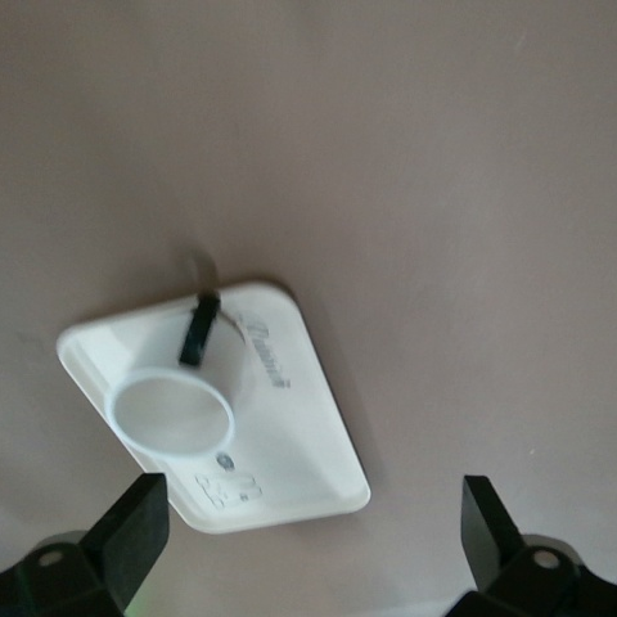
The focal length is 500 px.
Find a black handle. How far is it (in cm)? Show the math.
Location: (206, 311)
Endpoints: (188, 365), (212, 291)
Apparent size = √((212 - 188)² + (365 - 291)²) = 78 px
Physical size ≈ 5.9 cm
Depth = focal length × physical size / apparent size = 500 × 5.9 / 78 = 37.8 cm
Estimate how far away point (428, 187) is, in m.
0.358
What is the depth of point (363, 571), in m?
0.647
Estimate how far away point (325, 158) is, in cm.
34.7
